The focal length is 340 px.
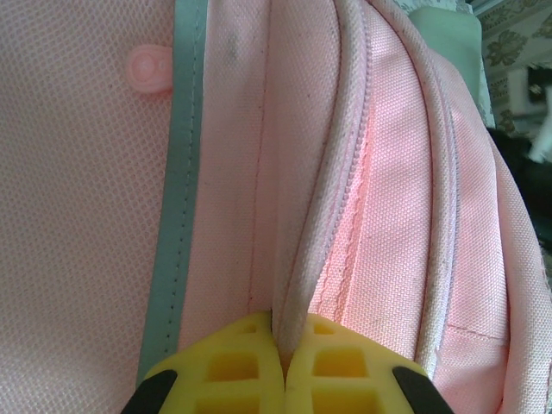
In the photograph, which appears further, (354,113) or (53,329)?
(53,329)

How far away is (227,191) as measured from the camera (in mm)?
99

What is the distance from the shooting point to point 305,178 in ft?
0.256

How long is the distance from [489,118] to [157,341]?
0.713 metres

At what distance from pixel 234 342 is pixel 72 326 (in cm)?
5.8

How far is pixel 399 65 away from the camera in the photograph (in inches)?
4.03

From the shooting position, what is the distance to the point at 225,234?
0.323 feet

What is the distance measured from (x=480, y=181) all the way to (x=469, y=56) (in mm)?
633

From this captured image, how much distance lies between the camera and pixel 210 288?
9.7 centimetres

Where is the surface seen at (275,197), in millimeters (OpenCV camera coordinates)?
(-1, -3, 93)

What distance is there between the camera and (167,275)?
96 mm

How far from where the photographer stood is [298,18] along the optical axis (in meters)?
0.084

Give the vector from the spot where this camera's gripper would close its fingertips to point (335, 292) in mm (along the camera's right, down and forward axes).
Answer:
(14, -10, 2)

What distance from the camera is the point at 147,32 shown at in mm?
99

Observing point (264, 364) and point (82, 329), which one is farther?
point (82, 329)

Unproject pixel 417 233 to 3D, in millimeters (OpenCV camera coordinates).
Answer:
(43, 8, 103)

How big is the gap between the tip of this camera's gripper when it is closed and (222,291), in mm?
21

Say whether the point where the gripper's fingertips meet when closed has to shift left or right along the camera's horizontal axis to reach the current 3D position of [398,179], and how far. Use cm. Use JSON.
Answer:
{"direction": "right", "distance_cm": 3.5}

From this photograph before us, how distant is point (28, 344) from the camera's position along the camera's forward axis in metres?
0.098

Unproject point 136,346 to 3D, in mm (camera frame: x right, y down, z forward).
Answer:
(-42, 41, 99)

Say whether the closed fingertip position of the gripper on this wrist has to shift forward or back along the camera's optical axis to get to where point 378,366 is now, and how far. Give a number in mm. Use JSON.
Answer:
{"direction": "back", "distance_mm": 30}

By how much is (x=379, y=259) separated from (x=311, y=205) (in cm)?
3.7

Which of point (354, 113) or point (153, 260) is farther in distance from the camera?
point (153, 260)

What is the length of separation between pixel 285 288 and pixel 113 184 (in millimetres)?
61

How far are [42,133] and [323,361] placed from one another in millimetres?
99
